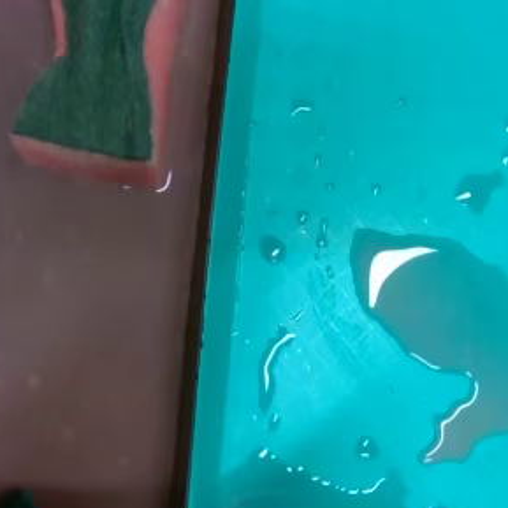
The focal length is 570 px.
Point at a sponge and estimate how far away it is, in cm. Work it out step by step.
Position in the image: (94, 116)
Opposite edges: (38, 80), (169, 94)
Size in the image = √((169 − 38)² + (94 − 80)²) = 132 px
Real size ≈ 4.6 cm
Depth = focal length × real size / size in the image = 570 × 4.6 / 132 = 19.9 cm
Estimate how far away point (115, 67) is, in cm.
20.7
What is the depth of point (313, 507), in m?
0.232
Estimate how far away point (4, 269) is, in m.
0.219
